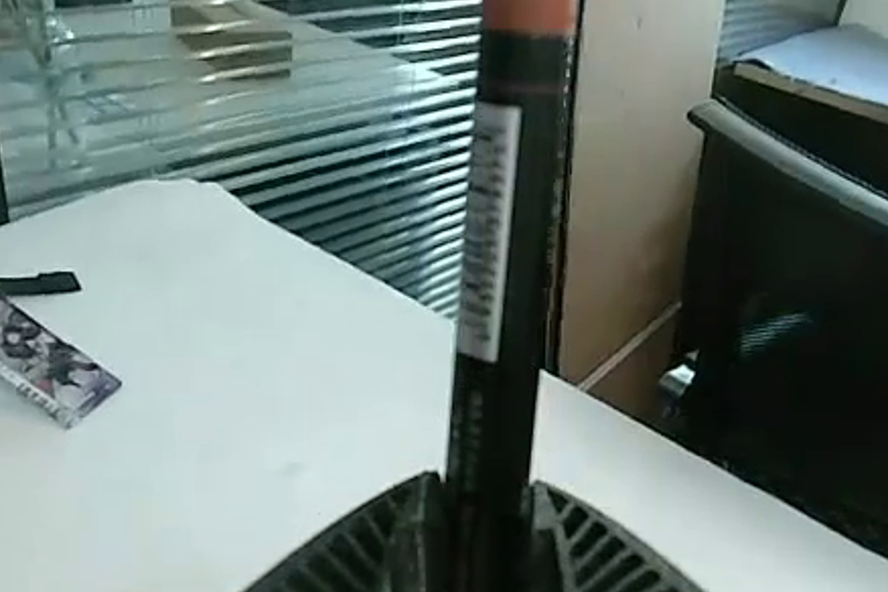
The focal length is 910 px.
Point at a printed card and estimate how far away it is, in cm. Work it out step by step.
Location: (31, 359)
Edges: (5, 381), (43, 328)
Size in pixels = sqrt((43 - 5)^2 + (381 - 328)^2) = 65 px
True size: about 3.8 cm
Distance from the camera = focal length * true size / size in pixels = 910 * 3.8 / 65 = 53.2 cm
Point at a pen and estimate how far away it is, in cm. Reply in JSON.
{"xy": [511, 171], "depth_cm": 11.8}
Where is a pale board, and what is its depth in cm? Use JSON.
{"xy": [647, 132], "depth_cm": 134.9}
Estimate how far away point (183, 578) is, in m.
0.47
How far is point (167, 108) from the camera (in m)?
0.84
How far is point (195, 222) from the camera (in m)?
0.75
